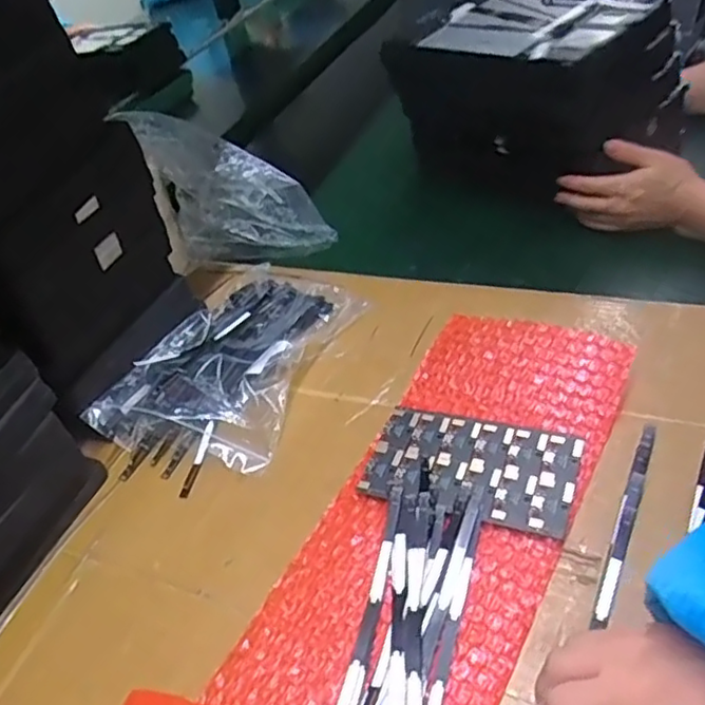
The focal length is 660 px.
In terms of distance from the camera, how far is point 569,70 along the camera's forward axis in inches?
23.10

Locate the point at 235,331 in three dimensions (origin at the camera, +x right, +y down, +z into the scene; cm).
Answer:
(-10.1, -1.8, 57.5)

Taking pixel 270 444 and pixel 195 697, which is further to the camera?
pixel 270 444

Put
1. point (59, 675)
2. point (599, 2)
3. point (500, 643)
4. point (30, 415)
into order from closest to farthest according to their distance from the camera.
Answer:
point (500, 643)
point (59, 675)
point (30, 415)
point (599, 2)

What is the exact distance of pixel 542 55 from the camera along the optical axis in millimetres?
589

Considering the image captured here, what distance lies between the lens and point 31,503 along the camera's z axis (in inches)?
17.10

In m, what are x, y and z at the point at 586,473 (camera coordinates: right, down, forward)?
(0.148, 0.076, 0.420)

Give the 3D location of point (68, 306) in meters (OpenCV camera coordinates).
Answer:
(-0.209, -0.034, 0.487)

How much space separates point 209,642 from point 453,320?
0.967ft

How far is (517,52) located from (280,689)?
563 millimetres

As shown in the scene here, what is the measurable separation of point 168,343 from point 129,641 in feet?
0.81

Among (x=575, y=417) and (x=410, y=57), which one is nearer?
(x=575, y=417)

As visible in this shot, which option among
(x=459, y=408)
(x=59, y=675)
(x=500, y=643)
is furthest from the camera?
(x=459, y=408)

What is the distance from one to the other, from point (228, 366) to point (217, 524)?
0.13 m

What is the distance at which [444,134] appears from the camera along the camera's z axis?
29.66 inches

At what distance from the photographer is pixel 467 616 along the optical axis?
1.202 feet

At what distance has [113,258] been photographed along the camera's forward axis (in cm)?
51.9

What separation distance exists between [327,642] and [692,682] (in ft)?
0.61

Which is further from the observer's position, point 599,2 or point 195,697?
point 599,2

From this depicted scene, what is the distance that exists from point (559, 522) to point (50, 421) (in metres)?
0.33

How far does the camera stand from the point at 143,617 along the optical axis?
1.334ft

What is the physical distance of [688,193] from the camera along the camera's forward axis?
1.877ft

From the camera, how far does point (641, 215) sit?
0.61 m
